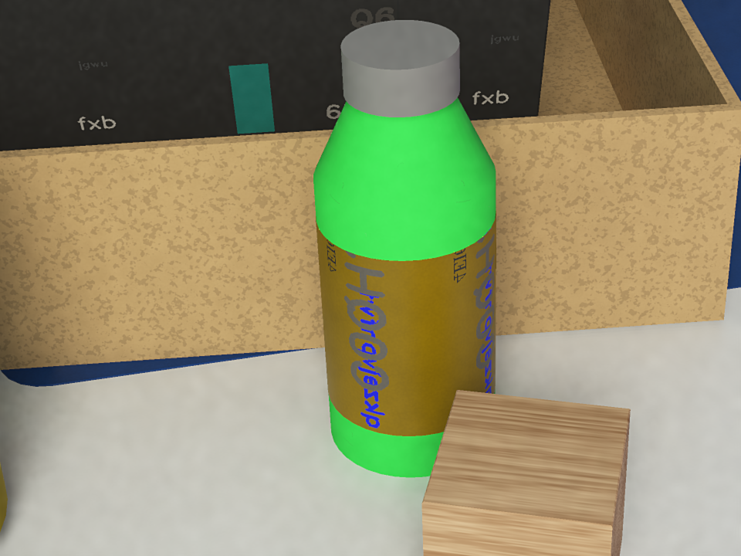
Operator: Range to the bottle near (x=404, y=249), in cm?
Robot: 39.1
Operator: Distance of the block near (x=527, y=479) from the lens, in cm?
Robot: 36.3
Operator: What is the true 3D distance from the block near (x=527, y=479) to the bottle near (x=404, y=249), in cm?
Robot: 6.8
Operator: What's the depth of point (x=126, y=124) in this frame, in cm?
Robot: 55.9
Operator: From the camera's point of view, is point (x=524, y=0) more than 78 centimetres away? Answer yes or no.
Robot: no
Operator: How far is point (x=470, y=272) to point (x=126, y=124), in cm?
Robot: 20.1
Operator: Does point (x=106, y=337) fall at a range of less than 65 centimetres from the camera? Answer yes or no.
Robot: yes
